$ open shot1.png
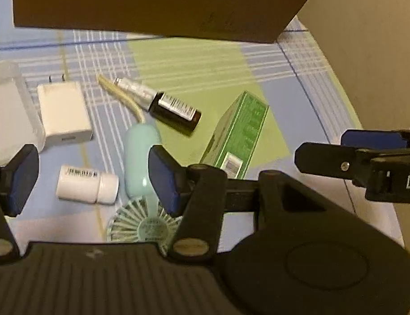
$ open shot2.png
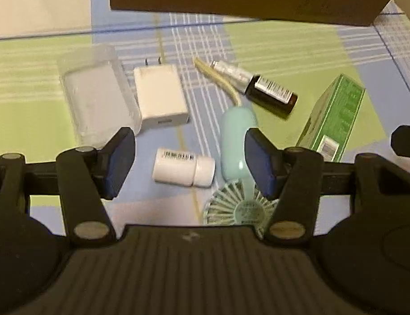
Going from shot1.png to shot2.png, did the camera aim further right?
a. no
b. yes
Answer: a.
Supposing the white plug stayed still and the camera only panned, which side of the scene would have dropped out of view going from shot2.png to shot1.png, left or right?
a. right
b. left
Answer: b.
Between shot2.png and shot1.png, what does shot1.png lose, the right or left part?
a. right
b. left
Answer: b.
